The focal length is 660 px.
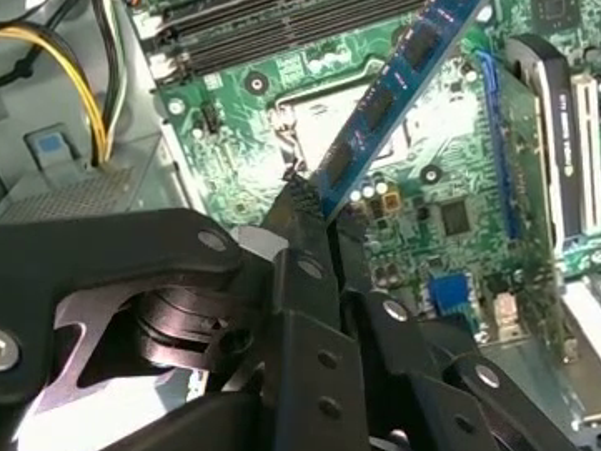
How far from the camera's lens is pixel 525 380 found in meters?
0.340

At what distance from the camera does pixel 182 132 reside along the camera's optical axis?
13.77 inches

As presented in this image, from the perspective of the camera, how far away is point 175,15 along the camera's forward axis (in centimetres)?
30.8

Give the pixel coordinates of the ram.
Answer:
[415, 52]

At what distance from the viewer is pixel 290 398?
8.2cm

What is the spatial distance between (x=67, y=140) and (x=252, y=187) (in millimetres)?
105

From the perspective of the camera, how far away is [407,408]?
0.094m

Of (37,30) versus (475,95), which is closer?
(37,30)

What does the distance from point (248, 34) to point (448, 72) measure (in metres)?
0.100

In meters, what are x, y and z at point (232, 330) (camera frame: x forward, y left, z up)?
(0.113, 0.012, -0.018)

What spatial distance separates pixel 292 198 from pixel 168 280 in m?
0.055

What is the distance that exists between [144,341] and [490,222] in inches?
11.84

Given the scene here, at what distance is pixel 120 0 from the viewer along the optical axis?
31.8cm

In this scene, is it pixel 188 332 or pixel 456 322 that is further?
pixel 456 322

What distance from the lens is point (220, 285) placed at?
4.36 inches

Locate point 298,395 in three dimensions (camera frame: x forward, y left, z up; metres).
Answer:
(0.083, 0.000, -0.022)

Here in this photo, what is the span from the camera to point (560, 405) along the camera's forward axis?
0.318m
